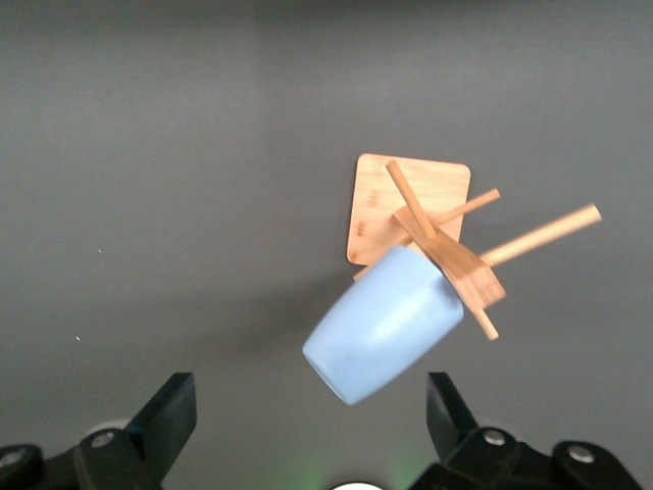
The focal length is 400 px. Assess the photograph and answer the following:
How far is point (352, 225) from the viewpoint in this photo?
22.84 inches

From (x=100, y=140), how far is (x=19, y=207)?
0.559ft

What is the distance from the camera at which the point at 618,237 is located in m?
0.583

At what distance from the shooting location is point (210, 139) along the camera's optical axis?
57.0 centimetres

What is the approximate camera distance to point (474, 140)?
1.838ft

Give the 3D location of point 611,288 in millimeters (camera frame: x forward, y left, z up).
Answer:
(599, -432, -64)

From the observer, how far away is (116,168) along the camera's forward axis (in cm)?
58.3

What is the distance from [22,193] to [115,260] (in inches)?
6.66

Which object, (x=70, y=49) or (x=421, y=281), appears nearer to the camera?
(x=421, y=281)

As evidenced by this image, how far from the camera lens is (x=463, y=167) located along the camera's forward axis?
22.09 inches

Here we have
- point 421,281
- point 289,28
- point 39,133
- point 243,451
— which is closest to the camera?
point 421,281

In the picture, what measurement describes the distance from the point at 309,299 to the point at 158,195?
0.277 m

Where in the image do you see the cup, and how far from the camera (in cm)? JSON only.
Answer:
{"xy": [383, 323], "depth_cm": 26.9}

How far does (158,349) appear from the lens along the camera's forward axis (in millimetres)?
641

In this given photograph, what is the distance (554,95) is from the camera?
1.785 feet

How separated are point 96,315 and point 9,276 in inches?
5.85

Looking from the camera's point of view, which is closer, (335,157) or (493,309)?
(335,157)

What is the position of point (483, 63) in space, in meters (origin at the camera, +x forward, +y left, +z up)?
(0.538, -0.211, 0.251)
